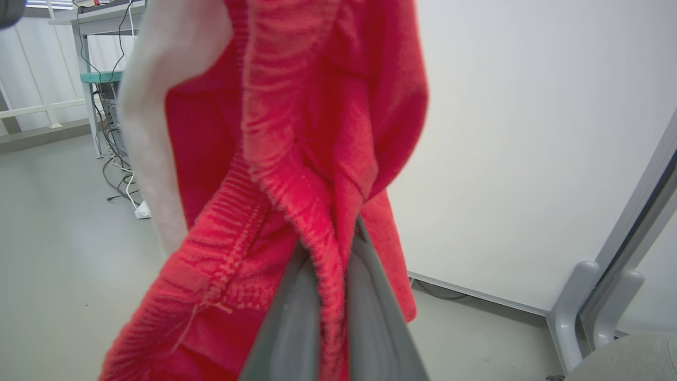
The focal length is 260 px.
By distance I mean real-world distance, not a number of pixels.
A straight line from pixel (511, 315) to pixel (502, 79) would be 603mm long.
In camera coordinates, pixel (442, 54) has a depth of 473mm.
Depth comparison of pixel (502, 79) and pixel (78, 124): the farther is pixel (78, 124).
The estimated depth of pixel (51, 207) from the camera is 1115mm.
